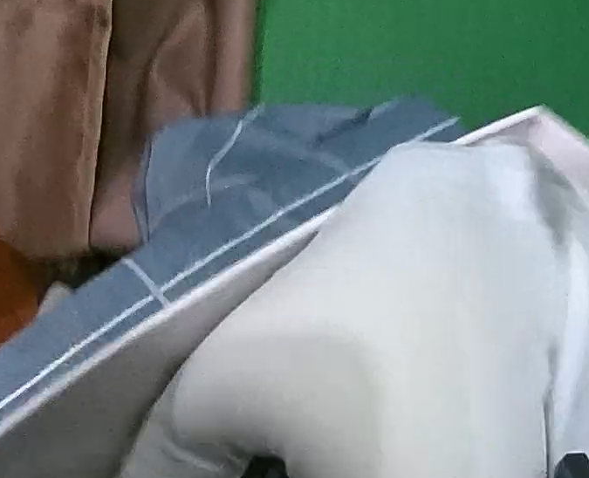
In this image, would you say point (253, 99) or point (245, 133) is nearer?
point (245, 133)

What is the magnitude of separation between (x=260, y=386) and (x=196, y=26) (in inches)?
23.19

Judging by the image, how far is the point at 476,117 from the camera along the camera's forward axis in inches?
16.68

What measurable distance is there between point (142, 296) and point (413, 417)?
0.553ft

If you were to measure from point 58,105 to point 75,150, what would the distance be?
54mm

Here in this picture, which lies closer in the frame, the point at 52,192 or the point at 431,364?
the point at 431,364

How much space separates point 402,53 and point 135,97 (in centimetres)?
32.7

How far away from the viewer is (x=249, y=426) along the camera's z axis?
0.352 ft

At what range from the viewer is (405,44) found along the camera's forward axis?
452mm

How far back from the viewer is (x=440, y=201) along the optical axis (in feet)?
0.415

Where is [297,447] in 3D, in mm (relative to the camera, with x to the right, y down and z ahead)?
(-1, 41, 102)

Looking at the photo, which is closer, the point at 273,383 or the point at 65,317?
the point at 273,383

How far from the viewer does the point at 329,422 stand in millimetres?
101

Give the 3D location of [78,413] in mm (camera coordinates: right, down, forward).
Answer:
(-50, 36, 109)

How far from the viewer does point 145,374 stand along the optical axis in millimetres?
118

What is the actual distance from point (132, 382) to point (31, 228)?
23.51 inches

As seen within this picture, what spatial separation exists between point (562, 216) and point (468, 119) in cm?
32.1

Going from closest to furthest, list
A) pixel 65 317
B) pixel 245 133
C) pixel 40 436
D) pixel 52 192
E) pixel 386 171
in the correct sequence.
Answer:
pixel 40 436, pixel 386 171, pixel 65 317, pixel 245 133, pixel 52 192

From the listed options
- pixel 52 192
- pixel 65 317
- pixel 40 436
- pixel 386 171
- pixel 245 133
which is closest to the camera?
pixel 40 436

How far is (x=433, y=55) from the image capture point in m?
0.434

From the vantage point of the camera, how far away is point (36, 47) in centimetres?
51.6

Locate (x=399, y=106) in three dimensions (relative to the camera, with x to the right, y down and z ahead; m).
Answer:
(0.067, -0.091, 0.354)

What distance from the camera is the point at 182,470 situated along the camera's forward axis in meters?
0.123
